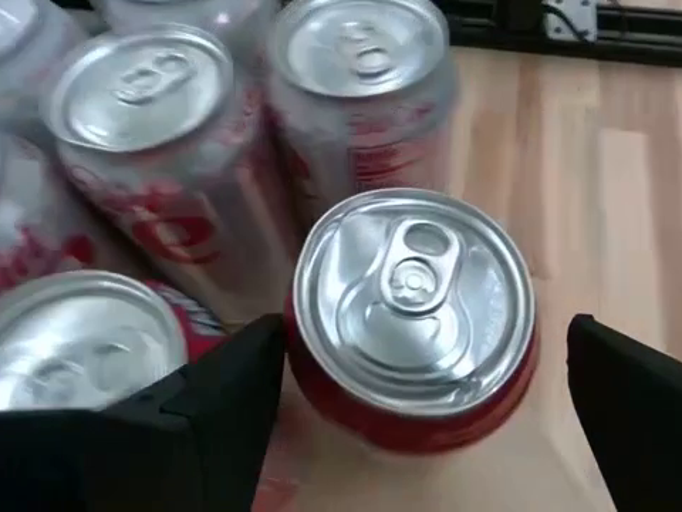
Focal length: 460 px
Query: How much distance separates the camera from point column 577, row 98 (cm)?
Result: approximately 47.0 centimetres
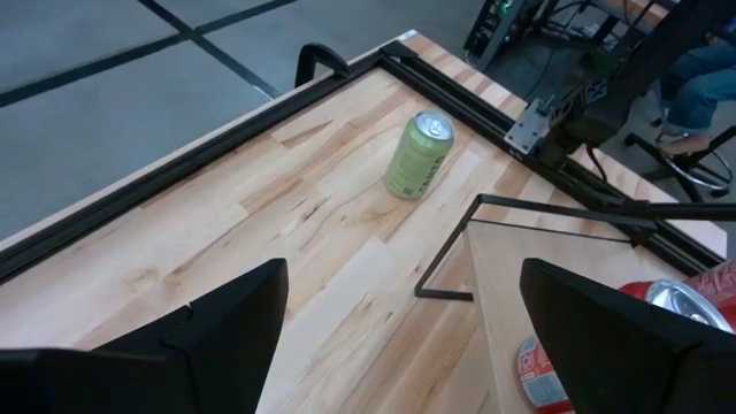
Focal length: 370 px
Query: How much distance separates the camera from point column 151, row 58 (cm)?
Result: approximately 177.1 centimetres
